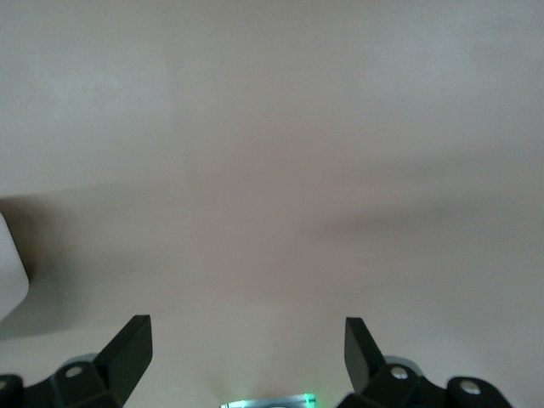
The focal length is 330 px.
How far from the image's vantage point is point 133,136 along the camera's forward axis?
20.29 inches

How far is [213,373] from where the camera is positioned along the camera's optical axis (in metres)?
0.648

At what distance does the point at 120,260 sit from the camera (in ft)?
1.886

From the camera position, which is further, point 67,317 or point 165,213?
point 67,317

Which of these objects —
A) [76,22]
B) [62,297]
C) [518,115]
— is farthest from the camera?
[62,297]

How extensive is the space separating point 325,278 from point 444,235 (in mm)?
224

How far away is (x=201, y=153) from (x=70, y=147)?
0.208 meters

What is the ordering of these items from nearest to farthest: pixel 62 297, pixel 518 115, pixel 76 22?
pixel 76 22 < pixel 518 115 < pixel 62 297

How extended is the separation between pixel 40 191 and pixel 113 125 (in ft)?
0.558

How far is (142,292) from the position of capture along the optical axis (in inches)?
23.38

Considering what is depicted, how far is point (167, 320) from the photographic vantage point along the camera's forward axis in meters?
0.612

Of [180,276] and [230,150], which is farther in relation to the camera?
[180,276]

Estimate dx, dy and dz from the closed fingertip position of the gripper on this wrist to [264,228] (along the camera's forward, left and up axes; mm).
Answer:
(403, 5, 20)

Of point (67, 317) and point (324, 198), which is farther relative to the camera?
point (67, 317)

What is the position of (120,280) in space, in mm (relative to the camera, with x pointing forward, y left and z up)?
(585, 275, -134)

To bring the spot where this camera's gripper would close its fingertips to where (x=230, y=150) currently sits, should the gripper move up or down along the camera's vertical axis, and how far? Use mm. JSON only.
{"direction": "up", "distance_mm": 148}

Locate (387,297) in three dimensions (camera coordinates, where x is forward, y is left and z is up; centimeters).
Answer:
(61.4, -21.1, -17.2)

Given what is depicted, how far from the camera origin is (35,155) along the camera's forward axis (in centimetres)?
51.8

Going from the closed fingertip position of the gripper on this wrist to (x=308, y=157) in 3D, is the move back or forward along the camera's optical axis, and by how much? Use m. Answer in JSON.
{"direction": "forward", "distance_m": 0.372}

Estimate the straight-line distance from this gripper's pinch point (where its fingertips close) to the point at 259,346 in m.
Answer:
0.517

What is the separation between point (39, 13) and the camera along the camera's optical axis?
462mm

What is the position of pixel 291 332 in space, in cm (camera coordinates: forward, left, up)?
(62.8, -3.2, -24.4)

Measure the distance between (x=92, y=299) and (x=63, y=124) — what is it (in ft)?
1.018

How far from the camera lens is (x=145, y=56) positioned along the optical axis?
0.484m

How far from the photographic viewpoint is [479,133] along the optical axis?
534mm

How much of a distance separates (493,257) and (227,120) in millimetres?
535

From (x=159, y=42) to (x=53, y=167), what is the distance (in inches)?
10.33
